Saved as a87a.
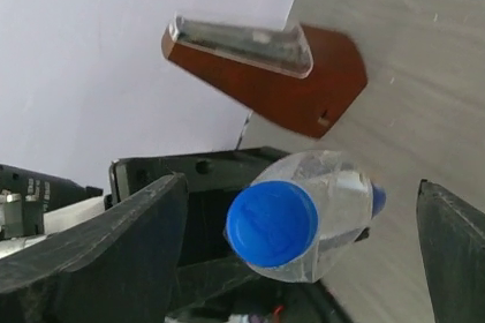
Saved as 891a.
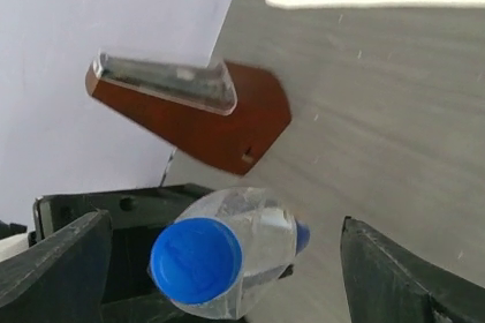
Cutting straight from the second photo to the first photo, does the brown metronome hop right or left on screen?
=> right
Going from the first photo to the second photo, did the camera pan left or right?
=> right
